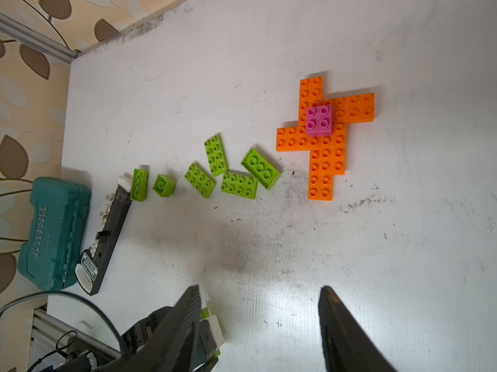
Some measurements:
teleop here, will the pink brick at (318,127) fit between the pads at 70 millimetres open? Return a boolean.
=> true
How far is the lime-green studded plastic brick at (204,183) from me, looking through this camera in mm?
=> around 369 millimetres
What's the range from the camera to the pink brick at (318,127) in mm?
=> around 263 millimetres
